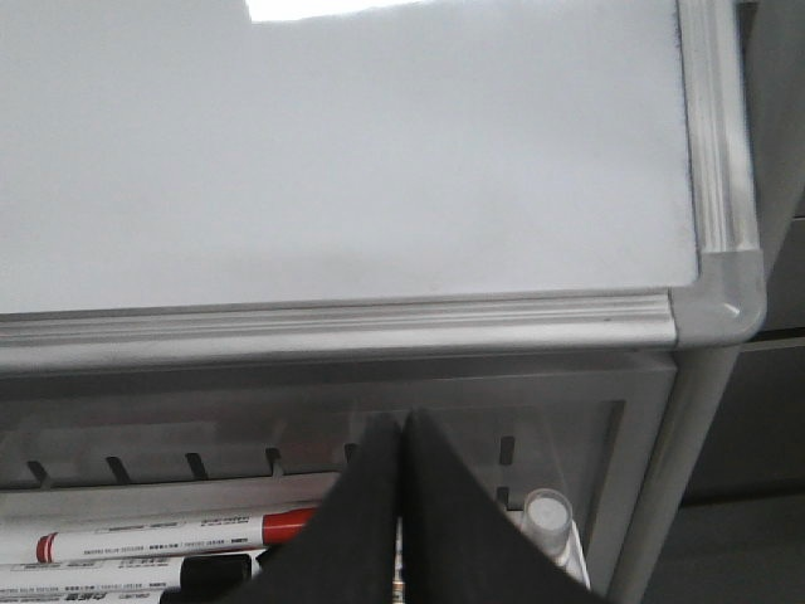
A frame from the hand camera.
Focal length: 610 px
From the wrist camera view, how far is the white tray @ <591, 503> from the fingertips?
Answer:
0.236 m
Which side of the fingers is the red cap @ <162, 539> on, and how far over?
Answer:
left by 0.122 m
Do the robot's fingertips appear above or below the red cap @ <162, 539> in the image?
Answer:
above
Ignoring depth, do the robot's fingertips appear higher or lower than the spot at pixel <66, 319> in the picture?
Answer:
lower
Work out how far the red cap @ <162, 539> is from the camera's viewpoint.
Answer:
0.314 m
